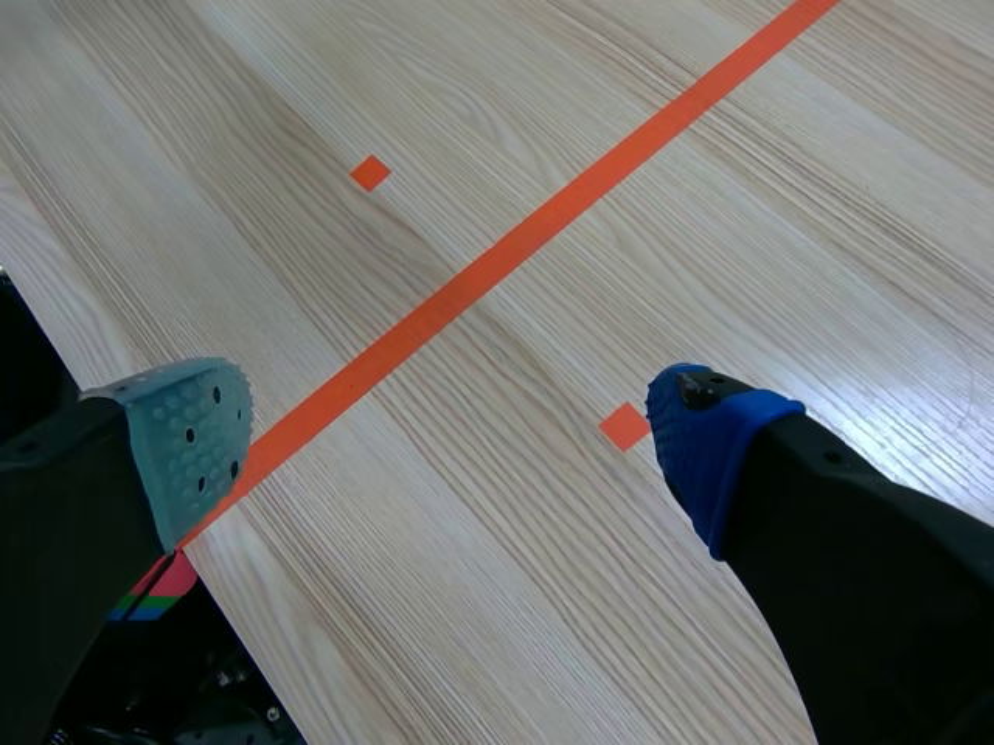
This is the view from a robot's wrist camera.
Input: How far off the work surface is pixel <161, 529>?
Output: 0.207 metres
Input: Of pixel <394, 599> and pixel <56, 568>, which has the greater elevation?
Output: Pixel <56, 568>
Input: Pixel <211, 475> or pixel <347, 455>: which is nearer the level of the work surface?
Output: Pixel <347, 455>
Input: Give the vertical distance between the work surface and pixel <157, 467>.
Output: 0.212 metres
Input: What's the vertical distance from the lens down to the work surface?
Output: 0.307 metres
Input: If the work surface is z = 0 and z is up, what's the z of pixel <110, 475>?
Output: 0.223 metres
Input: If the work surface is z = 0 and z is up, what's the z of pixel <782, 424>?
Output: 0.217 metres
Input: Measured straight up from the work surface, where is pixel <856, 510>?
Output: 0.231 metres
